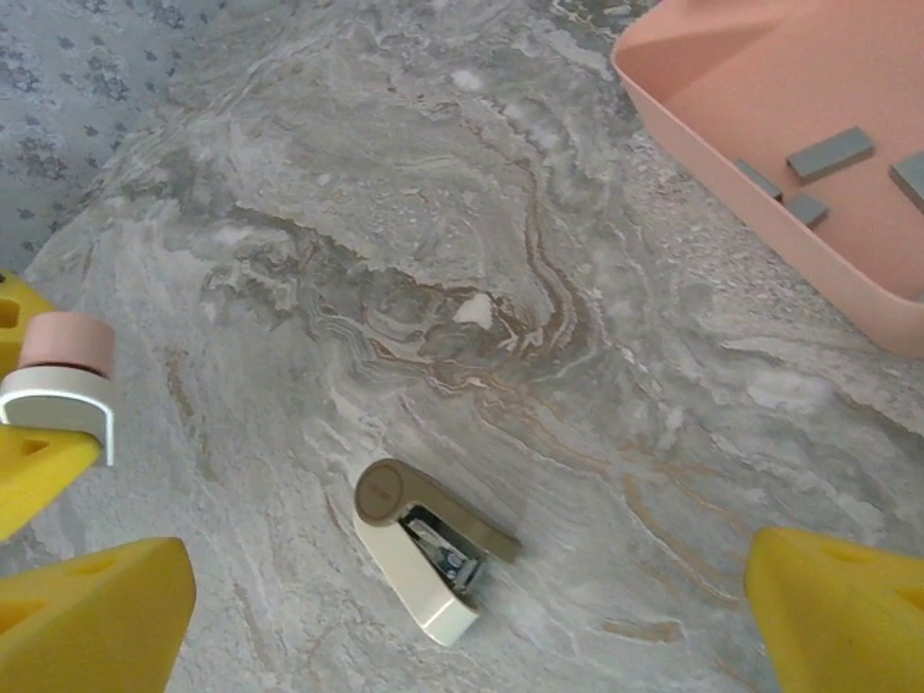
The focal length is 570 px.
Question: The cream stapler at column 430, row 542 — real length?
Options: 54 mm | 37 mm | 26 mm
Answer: 54 mm

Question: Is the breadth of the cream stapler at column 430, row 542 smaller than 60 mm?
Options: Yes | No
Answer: Yes

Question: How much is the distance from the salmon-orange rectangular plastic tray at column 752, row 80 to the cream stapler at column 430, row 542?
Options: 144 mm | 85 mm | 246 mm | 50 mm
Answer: 246 mm

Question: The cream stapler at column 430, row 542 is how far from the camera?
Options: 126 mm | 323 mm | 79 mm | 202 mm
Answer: 202 mm

